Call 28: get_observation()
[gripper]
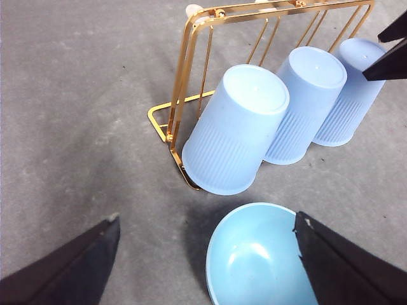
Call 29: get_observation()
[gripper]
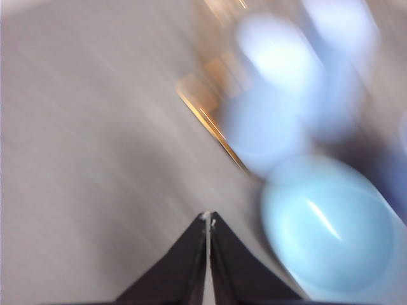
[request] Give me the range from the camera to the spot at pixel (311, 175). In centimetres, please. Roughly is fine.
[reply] Around 30 cm.
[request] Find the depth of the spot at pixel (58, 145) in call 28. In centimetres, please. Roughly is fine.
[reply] It's 33 cm away.
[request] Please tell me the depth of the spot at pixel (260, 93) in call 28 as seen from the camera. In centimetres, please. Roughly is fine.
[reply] About 23 cm.
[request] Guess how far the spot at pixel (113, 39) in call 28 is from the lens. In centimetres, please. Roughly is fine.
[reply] Around 45 cm.
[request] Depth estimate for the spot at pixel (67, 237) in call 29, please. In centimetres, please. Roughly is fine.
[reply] Close to 31 cm.
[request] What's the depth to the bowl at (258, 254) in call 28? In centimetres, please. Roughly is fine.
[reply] The bowl at (258, 254) in call 28 sits about 30 cm away.
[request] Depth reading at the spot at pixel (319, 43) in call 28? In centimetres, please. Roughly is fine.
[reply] 57 cm.
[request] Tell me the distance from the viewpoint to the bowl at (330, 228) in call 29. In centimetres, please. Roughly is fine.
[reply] I'd say 31 cm.
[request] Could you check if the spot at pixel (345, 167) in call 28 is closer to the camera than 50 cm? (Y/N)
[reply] Y.
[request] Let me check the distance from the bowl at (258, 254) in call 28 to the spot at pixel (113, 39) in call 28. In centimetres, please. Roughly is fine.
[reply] Roughly 37 cm.
